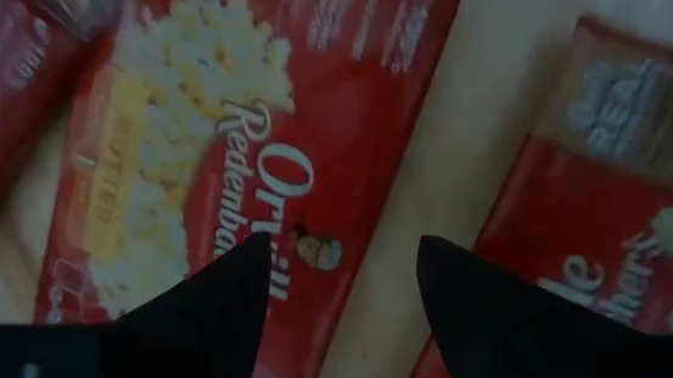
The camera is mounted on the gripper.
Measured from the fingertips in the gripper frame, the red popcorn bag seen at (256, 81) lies 2.6 centimetres to the left, 4.5 centimetres up and 1.4 centimetres forward.
